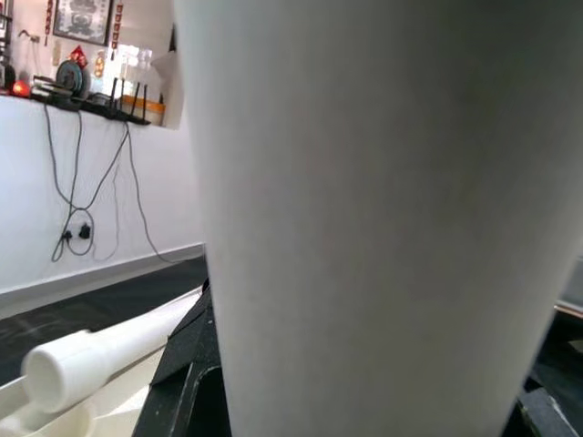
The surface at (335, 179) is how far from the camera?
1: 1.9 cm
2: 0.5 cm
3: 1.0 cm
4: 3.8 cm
4

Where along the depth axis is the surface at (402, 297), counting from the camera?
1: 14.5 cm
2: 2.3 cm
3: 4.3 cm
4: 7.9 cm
3

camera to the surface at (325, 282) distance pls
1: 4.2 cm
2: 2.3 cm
1

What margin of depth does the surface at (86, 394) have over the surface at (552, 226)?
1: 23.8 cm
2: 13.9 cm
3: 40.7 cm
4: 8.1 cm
1

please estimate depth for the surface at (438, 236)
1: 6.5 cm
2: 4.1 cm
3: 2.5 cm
2

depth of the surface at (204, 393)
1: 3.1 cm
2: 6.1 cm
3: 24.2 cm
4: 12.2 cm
2

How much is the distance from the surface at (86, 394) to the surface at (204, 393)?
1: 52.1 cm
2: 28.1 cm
2

